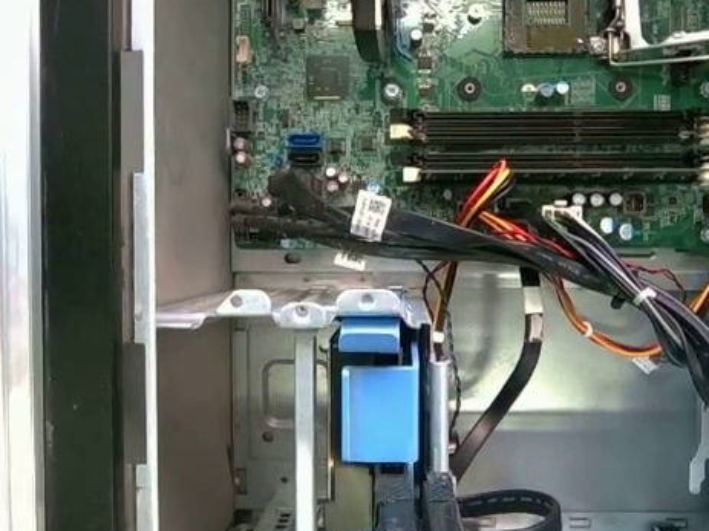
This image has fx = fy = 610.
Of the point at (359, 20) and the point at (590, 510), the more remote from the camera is the point at (590, 510).
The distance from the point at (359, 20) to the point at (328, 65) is 6.8 centimetres.
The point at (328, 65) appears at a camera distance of 30.5 centimetres.
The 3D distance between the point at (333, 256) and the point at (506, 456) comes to 14.1 centimetres.
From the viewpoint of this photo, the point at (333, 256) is 31.9 centimetres away.
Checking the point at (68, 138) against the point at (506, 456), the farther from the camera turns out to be the point at (506, 456).
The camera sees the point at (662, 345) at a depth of 23.6 centimetres.
